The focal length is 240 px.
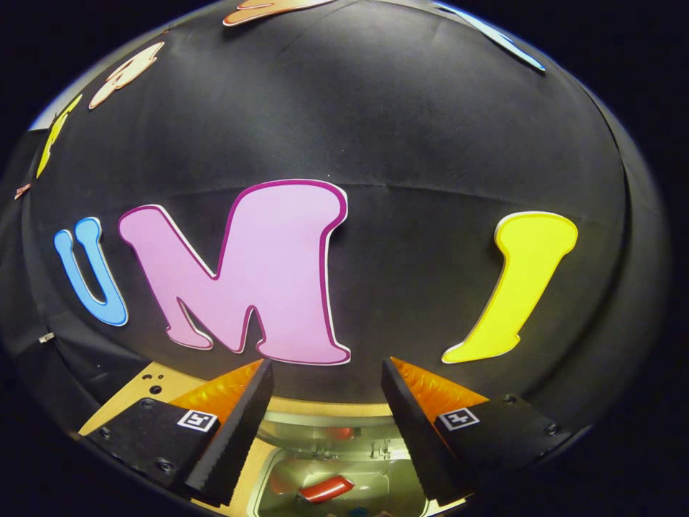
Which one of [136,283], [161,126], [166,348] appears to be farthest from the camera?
[166,348]

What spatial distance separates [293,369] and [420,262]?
29.1cm

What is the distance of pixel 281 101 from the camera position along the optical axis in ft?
0.572

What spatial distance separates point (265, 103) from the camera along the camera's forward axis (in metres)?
0.174

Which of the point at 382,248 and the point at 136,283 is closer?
the point at 382,248

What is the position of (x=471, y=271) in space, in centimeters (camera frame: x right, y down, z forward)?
(15.0, 1.6, 24.3)

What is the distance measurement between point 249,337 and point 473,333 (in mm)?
339

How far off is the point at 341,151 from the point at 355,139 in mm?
19

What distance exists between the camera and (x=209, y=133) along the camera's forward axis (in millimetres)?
185

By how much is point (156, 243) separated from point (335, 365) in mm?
342

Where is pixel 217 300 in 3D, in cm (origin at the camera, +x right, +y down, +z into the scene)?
(-17.5, 6.5, 27.8)

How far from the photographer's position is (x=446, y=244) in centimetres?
23.1

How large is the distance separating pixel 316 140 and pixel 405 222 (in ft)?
0.415

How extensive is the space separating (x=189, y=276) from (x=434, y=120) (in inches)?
14.28

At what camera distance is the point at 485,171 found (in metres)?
0.192

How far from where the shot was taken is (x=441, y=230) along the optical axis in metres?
0.225

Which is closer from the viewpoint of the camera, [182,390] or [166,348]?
[166,348]

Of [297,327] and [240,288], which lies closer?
[240,288]

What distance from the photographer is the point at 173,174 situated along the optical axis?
203 millimetres

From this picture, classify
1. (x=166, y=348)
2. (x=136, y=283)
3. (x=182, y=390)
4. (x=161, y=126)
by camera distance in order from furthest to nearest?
(x=182, y=390) > (x=166, y=348) > (x=136, y=283) > (x=161, y=126)

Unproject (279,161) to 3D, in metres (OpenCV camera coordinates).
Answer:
(-0.062, -0.109, 0.203)

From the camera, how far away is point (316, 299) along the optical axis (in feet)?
0.880

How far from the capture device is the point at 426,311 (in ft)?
0.895
